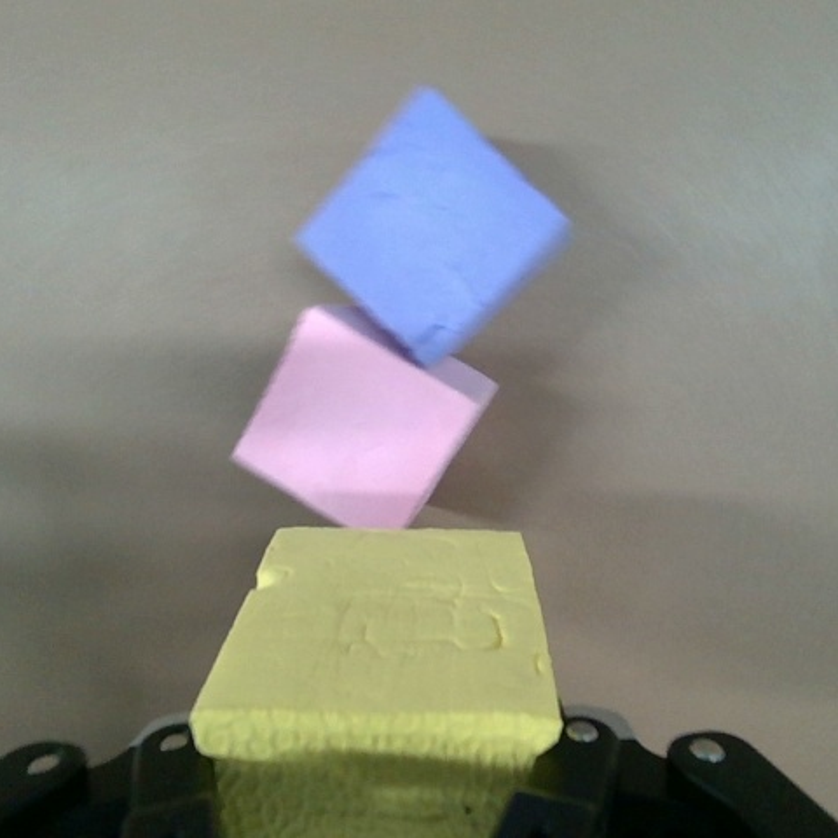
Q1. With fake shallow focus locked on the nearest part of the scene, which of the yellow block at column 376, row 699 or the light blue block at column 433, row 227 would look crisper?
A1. the yellow block

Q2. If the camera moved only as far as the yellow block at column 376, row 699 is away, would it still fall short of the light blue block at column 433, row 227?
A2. yes

